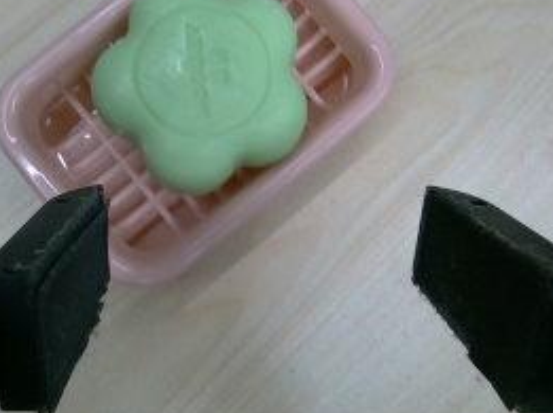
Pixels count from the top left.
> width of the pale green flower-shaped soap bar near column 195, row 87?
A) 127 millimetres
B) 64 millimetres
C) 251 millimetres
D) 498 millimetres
B) 64 millimetres
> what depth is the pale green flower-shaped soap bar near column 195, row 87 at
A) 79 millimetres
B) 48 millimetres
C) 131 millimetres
C) 131 millimetres
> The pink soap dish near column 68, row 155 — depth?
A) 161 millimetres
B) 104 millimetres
A) 161 millimetres
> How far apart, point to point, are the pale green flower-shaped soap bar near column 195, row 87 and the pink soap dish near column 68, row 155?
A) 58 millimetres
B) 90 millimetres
A) 58 millimetres
